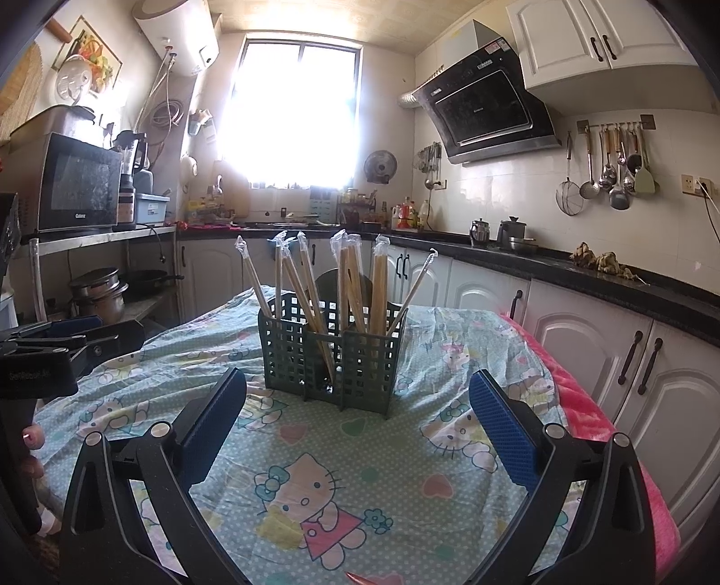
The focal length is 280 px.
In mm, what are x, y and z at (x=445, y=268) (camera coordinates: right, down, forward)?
(351, -108, 1071)

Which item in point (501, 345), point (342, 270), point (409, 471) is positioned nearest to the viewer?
point (409, 471)

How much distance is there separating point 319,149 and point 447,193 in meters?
1.106

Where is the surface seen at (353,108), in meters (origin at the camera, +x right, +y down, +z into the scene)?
(-0.035, -1.676, 2.062)

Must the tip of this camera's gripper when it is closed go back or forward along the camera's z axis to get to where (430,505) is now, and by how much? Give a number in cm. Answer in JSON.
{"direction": "forward", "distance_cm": 5.4}

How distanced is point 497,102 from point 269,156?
67.60 inches

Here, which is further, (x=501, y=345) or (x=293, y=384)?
(x=501, y=345)

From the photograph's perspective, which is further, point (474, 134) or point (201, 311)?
point (201, 311)

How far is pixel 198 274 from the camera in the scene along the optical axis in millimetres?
1470

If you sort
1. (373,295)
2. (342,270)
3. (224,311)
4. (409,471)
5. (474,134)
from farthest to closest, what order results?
(474,134)
(224,311)
(373,295)
(342,270)
(409,471)

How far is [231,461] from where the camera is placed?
0.215 metres

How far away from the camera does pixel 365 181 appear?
7.150ft

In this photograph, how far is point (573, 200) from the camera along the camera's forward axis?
89.6 centimetres

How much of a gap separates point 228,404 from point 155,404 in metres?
0.291

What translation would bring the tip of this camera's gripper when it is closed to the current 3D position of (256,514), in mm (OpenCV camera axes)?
(-85, 143, 33)

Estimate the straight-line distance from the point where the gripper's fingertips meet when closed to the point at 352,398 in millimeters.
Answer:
214

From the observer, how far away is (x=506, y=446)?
0.233 feet

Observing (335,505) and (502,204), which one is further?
(502,204)

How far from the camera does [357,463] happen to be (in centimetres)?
23.6

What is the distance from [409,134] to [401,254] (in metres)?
1.494

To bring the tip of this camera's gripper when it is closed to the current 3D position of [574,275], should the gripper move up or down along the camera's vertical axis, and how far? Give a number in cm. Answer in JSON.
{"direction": "up", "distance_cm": 8.6}

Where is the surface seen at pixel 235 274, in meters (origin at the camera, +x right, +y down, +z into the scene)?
(-0.733, -0.126, 1.544)

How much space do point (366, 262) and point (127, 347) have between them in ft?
5.597

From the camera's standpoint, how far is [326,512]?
0.576ft

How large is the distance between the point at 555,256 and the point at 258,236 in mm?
1579

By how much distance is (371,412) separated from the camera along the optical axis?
1.050ft

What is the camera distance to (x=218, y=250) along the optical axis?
1.476 metres
